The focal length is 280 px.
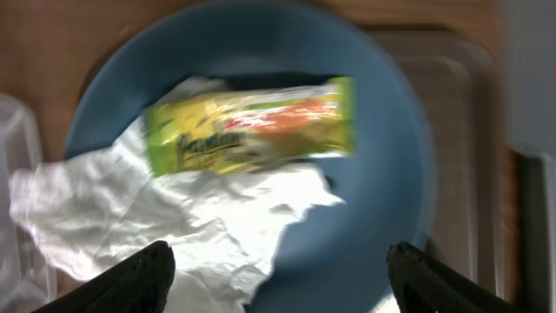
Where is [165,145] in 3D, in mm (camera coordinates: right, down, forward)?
(-67, -7, 165)

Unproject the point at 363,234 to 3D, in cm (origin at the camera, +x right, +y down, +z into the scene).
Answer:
(5.9, 5.5, 20.0)

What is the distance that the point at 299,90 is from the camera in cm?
18.5

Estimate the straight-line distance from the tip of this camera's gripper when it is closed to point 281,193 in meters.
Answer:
0.077

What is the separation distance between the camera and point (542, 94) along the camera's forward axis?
0.215 metres

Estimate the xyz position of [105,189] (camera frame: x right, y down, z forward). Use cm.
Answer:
(-9.4, 1.8, 15.1)

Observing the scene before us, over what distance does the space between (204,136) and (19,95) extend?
0.118 metres

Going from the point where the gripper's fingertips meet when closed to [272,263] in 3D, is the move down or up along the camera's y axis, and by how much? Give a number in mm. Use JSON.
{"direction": "down", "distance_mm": 43}

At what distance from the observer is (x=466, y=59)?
23.0 centimetres

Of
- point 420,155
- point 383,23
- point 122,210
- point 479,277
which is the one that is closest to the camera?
point 122,210

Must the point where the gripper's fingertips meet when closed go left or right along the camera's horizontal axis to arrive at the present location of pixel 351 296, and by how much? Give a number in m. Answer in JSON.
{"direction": "right", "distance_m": 0.047}

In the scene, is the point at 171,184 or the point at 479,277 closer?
the point at 171,184

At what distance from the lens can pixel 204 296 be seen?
16.9cm

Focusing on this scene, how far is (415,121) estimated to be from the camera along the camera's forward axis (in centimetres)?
17.4

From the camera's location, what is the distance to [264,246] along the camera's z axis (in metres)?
0.181

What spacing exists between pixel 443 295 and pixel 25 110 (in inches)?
9.11

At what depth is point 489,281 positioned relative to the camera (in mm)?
247

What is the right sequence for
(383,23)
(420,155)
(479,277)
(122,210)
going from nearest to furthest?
(122,210) → (420,155) → (383,23) → (479,277)

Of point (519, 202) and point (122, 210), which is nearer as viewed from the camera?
point (122, 210)

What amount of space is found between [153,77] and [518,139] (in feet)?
0.938

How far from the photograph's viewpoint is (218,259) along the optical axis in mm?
172

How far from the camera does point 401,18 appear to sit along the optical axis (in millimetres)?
219

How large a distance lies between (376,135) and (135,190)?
0.157 m

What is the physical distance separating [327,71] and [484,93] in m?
0.147

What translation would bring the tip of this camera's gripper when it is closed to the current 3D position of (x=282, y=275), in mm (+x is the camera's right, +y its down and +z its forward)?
(3, 50, 105)

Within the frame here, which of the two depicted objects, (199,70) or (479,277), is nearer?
(199,70)

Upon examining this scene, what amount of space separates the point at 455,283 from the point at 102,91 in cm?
17.5
